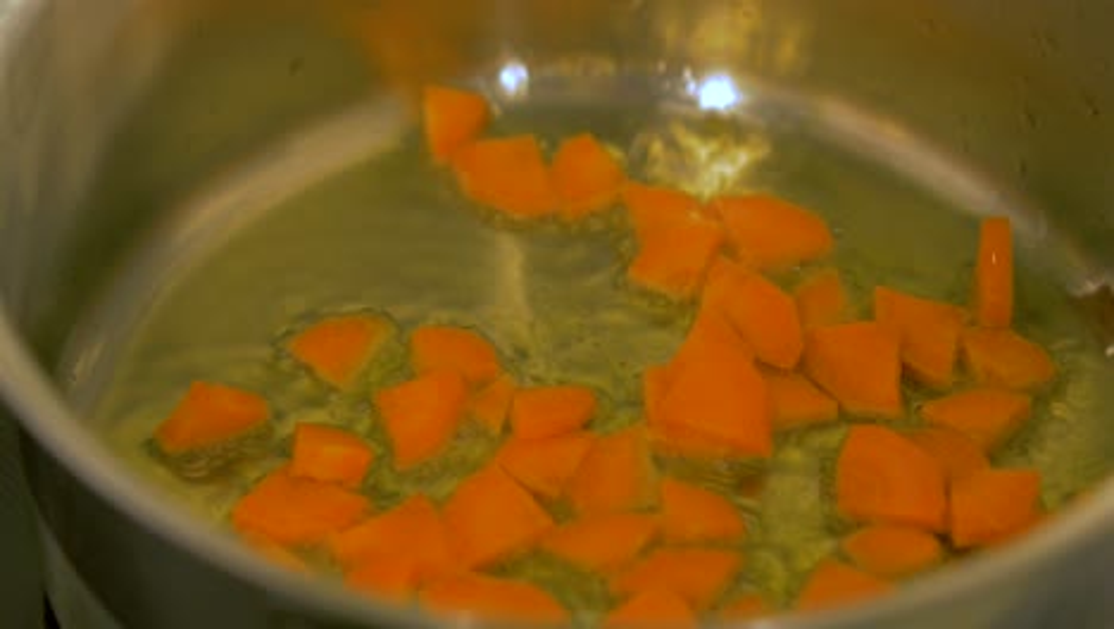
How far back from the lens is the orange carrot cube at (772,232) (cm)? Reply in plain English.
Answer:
Estimated at 42 centimeters.
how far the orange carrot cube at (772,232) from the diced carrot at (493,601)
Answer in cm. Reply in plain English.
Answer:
About 10 centimeters, straight-line.
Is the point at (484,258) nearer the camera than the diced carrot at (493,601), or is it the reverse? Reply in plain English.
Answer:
The diced carrot at (493,601).
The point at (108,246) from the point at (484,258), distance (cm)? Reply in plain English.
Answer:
Roughly 7 centimeters in a straight line.
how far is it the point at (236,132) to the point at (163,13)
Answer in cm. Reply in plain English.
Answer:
roughly 3 centimeters
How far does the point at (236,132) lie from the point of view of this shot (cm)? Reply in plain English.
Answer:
Roughly 44 centimeters.
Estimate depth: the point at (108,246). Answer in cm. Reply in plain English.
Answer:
Maybe 42 centimeters.
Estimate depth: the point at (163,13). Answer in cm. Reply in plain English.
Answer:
That's 42 centimeters.
